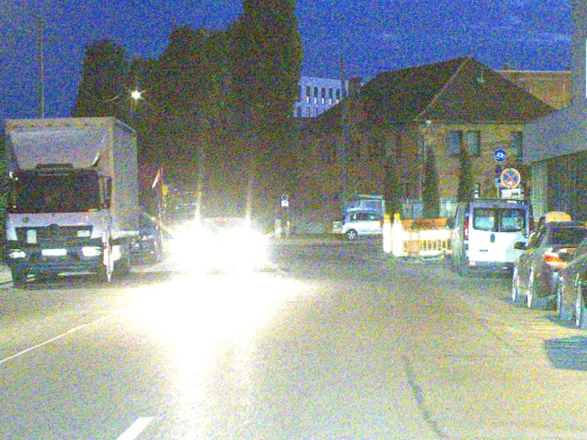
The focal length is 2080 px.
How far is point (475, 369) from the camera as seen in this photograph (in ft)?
66.3

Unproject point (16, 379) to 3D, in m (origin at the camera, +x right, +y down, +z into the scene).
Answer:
(-2.52, 1.44, 19.01)

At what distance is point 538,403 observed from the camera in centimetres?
1654

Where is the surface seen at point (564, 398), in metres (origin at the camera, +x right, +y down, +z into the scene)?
(2.26, 1.48, 17.23)

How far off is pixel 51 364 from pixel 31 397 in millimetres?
3677

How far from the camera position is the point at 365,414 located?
51.3ft

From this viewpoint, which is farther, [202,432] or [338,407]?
[338,407]

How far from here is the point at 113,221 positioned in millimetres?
48010

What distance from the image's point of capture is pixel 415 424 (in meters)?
14.8

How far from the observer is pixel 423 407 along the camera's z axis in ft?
53.1

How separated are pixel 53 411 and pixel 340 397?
255 cm

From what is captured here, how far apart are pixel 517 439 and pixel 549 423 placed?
1.02 meters

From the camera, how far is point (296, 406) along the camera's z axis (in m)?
16.2

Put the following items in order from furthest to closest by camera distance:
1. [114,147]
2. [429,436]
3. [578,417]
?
[114,147] → [578,417] → [429,436]

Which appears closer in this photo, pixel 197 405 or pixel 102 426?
pixel 102 426

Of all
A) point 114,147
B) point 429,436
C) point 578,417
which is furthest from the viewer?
point 114,147

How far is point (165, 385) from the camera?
18117 millimetres

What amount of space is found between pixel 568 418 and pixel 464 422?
0.87 metres

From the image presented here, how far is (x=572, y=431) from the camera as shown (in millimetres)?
14553

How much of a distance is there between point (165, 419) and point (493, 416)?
97.6 inches

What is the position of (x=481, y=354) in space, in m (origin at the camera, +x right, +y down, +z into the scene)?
(2.04, 1.45, 22.37)

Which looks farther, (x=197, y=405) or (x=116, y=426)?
(x=197, y=405)

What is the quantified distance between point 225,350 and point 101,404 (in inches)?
249
